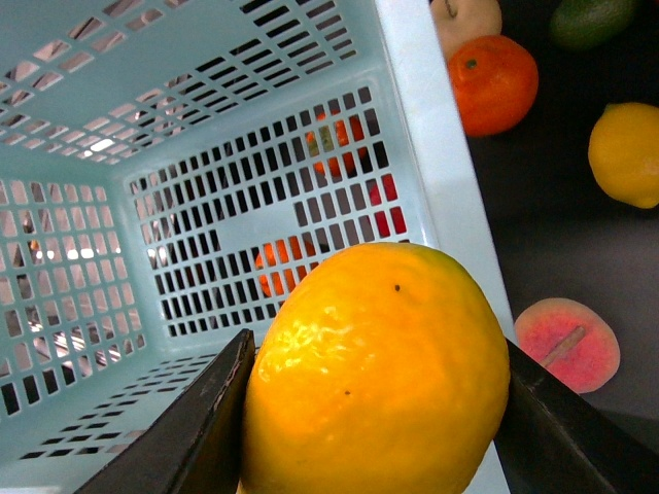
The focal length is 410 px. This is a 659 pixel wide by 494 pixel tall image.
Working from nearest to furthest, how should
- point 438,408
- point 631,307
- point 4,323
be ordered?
point 438,408, point 4,323, point 631,307

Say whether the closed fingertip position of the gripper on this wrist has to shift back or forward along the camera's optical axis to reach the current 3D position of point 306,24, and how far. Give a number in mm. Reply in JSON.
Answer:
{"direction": "forward", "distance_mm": 157}

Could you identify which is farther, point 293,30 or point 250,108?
point 250,108

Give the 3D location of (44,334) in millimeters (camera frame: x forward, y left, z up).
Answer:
(346, 243, -71)

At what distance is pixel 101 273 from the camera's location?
1.344ft

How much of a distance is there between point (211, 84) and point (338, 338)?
293 mm

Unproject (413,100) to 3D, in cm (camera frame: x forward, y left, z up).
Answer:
(13.8, -2.8, 5.1)

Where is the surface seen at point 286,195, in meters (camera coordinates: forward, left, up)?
(0.369, 0.039, 0.051)

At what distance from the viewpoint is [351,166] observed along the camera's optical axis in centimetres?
34.7

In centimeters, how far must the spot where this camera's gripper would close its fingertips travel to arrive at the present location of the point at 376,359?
3.2

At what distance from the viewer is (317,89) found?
0.340 metres

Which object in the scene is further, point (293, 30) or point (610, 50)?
point (610, 50)

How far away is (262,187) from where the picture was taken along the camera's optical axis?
0.381 m

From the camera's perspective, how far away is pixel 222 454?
0.235 feet

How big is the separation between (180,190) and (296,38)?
207mm

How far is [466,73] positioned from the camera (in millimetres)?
393

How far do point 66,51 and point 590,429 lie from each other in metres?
0.303

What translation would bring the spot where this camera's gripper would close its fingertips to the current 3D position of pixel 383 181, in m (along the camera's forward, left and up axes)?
(0.237, -0.036, 0.080)

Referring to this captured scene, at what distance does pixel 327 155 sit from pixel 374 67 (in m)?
0.078

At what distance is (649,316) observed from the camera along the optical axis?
13.83 inches

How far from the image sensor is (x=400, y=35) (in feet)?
0.449

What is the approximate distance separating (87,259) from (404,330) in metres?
0.410

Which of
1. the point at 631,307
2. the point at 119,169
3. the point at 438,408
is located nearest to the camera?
the point at 438,408

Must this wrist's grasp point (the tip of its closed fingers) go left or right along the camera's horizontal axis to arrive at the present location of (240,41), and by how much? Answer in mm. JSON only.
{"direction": "left", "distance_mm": 66}

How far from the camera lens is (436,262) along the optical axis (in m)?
0.081

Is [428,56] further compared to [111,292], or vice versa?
[111,292]

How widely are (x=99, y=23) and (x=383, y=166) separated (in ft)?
0.705
